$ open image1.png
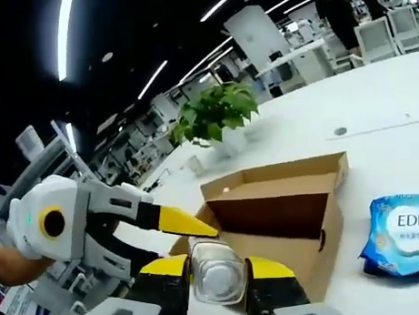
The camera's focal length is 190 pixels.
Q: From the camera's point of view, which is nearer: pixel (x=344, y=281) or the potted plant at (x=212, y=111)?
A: pixel (x=344, y=281)
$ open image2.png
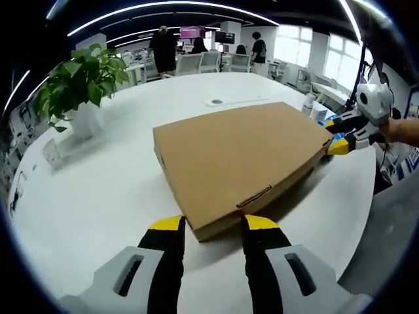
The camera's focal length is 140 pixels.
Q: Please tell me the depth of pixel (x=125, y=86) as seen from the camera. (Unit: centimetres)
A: 216.2 centimeters
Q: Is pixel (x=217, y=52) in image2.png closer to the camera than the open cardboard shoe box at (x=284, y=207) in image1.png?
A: no
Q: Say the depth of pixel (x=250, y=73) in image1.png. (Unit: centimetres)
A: 517.5 centimeters
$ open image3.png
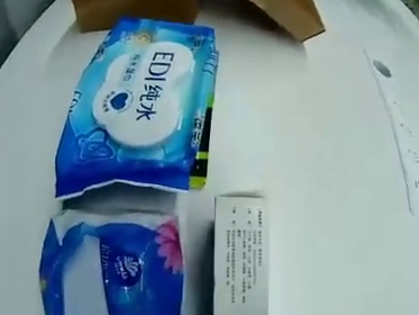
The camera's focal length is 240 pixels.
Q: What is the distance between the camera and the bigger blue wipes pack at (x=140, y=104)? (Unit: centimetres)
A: 17.0 centimeters
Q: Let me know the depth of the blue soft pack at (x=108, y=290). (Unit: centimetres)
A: 9.4 centimeters
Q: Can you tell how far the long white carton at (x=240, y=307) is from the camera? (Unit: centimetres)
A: 9.9 centimeters
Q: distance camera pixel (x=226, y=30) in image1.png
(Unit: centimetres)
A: 508.1 centimeters
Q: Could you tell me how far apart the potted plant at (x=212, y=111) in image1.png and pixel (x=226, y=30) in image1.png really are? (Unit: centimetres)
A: 583.3 centimeters
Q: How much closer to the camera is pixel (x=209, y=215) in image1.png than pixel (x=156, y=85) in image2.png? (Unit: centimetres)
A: 26.0 centimeters
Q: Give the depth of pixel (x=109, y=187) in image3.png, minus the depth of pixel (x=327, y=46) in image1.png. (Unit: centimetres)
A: -197.1 centimeters
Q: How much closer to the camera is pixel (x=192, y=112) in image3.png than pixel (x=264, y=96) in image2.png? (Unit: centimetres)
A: 40.1 centimeters
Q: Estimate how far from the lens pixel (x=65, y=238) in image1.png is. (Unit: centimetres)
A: 12.1 centimeters
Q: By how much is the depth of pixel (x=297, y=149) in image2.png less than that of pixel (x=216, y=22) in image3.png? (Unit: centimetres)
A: 12.5 centimeters
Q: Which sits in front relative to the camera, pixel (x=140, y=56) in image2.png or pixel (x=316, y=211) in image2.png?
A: pixel (x=316, y=211) in image2.png
